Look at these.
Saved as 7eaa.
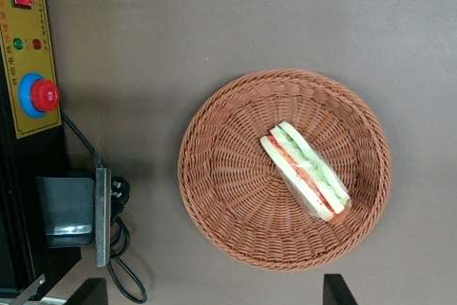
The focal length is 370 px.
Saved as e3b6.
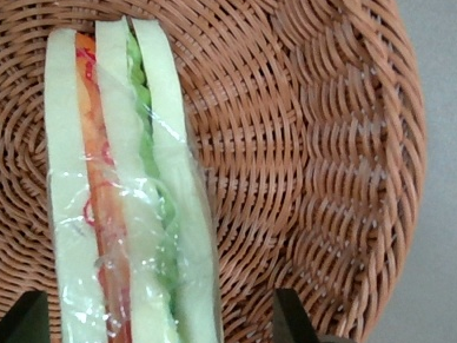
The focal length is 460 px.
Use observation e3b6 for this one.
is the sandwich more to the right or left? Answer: left
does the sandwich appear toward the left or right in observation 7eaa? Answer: right
